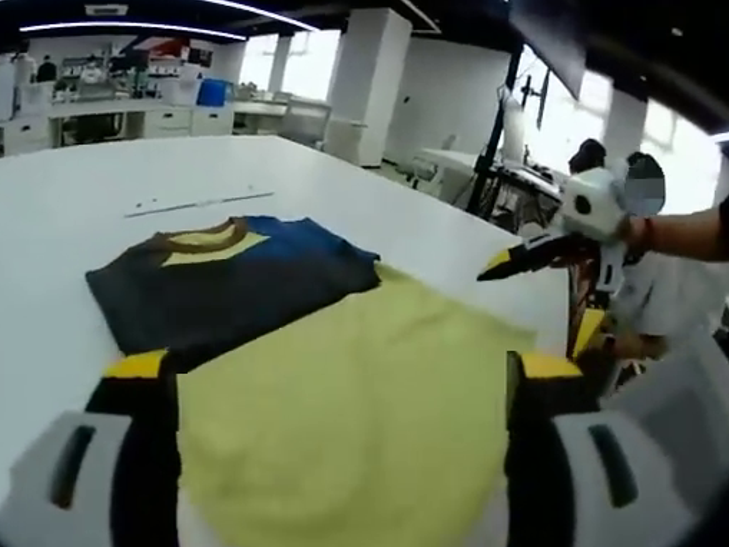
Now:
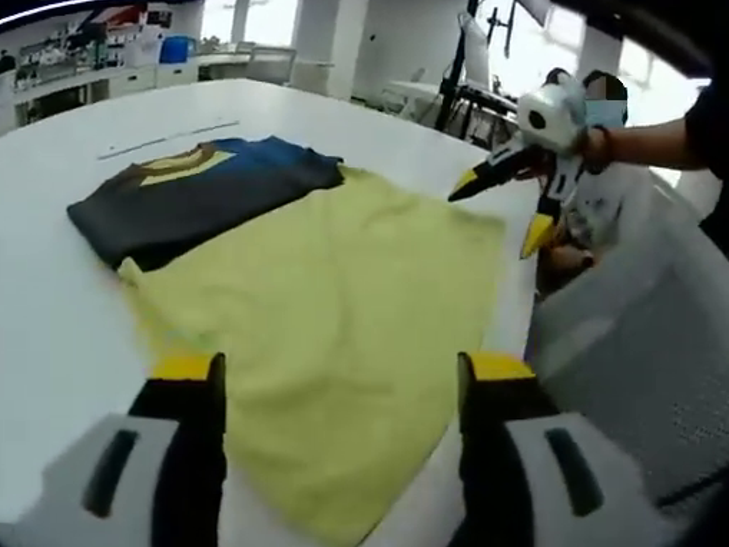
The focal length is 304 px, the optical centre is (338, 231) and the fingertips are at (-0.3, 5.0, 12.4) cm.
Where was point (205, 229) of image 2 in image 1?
[232, 335]
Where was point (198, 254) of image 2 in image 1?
[223, 363]
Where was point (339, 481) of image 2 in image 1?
out of view
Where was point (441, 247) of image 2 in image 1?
[473, 366]
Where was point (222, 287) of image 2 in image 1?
[246, 406]
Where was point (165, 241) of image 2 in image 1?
[188, 343]
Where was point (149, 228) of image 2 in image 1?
[171, 323]
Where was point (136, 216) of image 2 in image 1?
[159, 305]
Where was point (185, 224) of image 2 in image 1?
[210, 324]
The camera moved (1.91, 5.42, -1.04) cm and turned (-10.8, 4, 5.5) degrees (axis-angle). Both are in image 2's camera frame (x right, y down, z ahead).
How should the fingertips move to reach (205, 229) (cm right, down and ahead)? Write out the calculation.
Match in image 1: (232, 335)
Lens distortion: too large to triangulate
Depth by eye ≈ 25.1 cm
Right of the camera ≈ -11.8 cm
Down from the camera ≈ -0.2 cm
Offset = (right, down, depth) - fingertips = (-11.8, -0.2, 25.1) - (-0.3, 5.0, 12.4) = (-11.5, -5.2, 12.7) cm
If I closed now, would that point be between the fingertips? no
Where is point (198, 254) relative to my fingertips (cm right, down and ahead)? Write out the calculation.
Match in image 1: (223, 363)
Lens distortion: too large to triangulate
Depth by eye ≈ 23.3 cm
Right of the camera ≈ -11.7 cm
Down from the camera ≈ 1.9 cm
Offset = (right, down, depth) - fingertips = (-11.7, 1.9, 23.3) - (-0.3, 5.0, 12.4) = (-11.4, -3.1, 10.9) cm
If I closed now, would that point be between the fingertips? no
